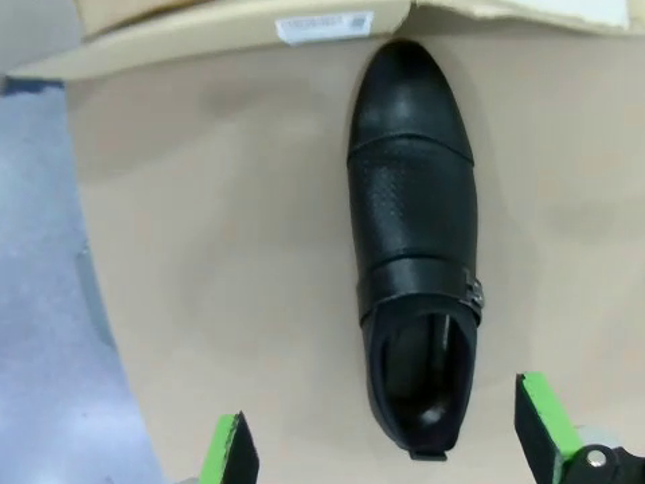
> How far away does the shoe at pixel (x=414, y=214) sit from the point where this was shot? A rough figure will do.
29 centimeters.
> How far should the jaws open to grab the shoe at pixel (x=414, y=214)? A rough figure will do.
8 centimeters.
